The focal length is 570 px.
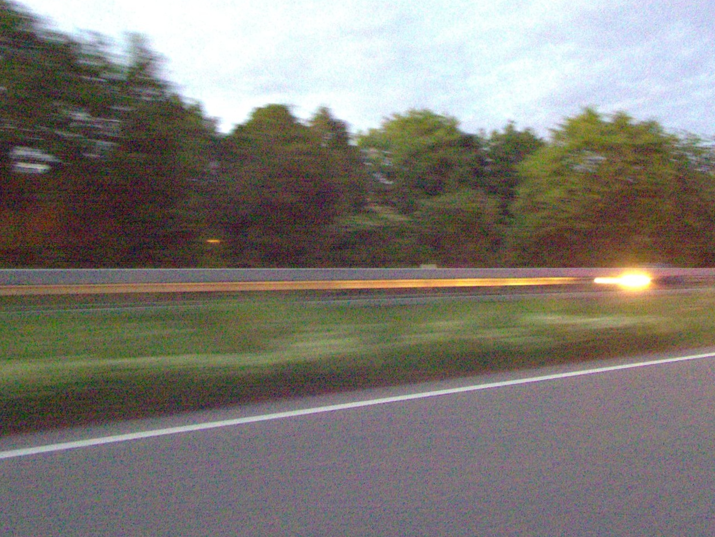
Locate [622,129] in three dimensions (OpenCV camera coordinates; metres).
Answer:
(14.52, -7.28, 30.66)

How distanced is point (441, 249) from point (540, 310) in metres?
19.1

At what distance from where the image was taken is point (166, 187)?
64.8ft

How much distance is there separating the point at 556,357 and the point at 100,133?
15.8m

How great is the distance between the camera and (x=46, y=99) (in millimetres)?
17522

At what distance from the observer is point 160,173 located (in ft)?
66.5

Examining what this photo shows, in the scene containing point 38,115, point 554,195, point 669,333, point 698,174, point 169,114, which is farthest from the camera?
point 698,174

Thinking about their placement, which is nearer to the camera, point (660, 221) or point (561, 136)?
point (561, 136)

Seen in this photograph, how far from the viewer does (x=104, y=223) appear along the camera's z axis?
64.1ft

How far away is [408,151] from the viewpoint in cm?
4135

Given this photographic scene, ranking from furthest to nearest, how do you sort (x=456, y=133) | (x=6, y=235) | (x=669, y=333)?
1. (x=456, y=133)
2. (x=6, y=235)
3. (x=669, y=333)

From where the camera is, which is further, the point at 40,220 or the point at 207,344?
the point at 40,220

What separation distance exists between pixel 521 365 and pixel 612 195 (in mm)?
26643

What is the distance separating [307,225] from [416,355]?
55.6 feet

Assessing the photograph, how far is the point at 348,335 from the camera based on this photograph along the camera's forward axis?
686cm

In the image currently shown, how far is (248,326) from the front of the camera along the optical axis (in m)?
6.91

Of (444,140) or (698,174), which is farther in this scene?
(444,140)

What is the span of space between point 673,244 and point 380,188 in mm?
20115

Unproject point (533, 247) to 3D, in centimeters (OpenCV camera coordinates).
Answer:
(972, -112, 3117)

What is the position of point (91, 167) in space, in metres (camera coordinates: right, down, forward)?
(-8.44, -3.08, 17.91)

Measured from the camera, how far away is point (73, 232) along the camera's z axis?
19265mm

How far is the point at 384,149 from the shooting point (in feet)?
151

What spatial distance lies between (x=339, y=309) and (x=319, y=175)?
1495 cm
